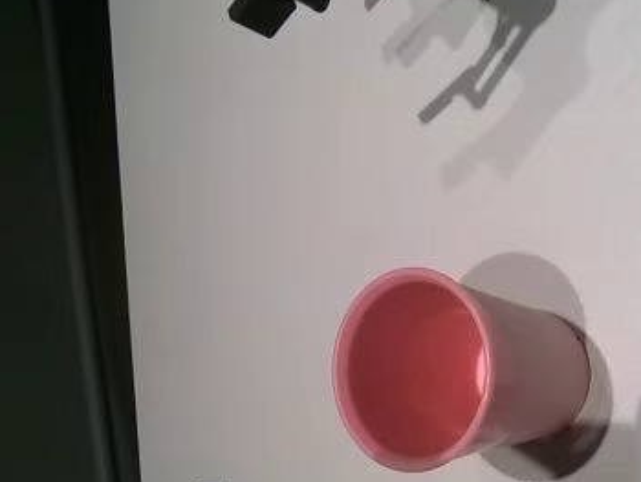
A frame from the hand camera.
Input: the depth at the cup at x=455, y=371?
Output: Estimated at 29 cm.
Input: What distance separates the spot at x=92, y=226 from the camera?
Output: Looks like 95 cm.
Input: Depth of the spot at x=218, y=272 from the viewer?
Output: Estimated at 46 cm.
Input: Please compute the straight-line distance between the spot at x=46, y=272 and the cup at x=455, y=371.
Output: My estimate is 90 cm.
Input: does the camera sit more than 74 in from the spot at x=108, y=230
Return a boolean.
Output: False
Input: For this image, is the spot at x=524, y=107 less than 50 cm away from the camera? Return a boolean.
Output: True
